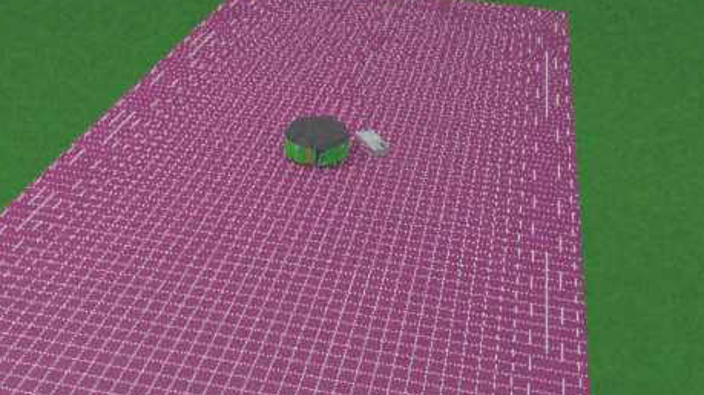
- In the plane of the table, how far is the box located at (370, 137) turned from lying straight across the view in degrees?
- roughly 64 degrees
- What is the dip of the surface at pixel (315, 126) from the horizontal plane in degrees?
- roughly 0 degrees
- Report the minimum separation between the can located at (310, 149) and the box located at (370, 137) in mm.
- roughly 23 millimeters
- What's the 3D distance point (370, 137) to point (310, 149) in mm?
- roughly 109 millimeters
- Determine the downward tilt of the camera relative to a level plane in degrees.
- roughly 33 degrees
